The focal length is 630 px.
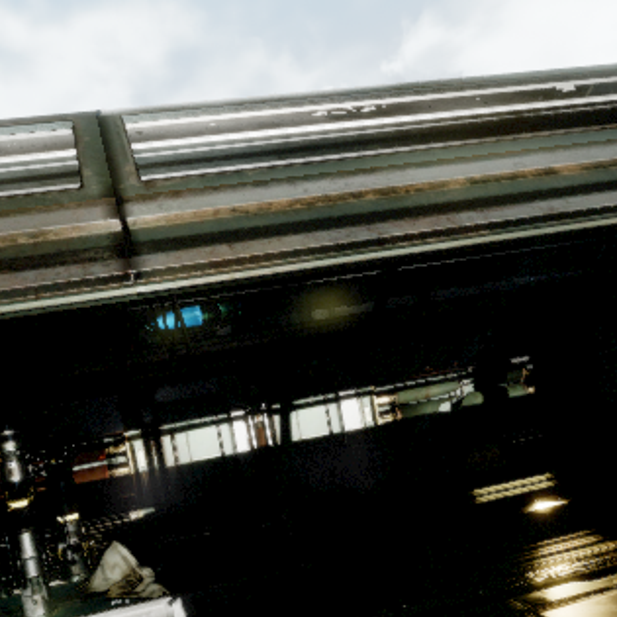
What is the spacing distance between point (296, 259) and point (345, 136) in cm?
179

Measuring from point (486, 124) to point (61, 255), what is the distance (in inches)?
106

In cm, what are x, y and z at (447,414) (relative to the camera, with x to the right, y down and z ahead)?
(230, 181, 1061)

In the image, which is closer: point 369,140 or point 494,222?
point 494,222

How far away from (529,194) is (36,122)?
1.84m

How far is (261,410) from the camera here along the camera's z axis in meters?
9.61

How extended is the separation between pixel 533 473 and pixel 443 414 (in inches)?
65.5

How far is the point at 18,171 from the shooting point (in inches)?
115

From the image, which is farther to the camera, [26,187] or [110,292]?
[26,187]

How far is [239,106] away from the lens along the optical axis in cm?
270

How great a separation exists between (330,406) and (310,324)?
1.91 meters

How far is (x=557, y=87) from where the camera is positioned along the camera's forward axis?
5.63m

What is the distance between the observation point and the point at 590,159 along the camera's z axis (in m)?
2.42

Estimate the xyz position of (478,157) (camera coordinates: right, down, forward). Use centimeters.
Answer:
(60, -52, 239)

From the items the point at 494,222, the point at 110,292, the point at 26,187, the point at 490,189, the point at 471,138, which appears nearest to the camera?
the point at 110,292

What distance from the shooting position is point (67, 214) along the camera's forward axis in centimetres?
192

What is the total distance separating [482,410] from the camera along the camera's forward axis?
36.5 ft

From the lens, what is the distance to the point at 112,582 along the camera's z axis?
8038 mm

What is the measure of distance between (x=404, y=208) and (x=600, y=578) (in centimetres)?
703

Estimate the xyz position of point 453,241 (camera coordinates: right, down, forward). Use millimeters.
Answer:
(392, -174, 1813)

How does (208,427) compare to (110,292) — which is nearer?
(110,292)

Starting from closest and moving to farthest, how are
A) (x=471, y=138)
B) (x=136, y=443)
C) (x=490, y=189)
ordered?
1. (x=490, y=189)
2. (x=471, y=138)
3. (x=136, y=443)

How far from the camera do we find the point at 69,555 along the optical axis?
7207mm
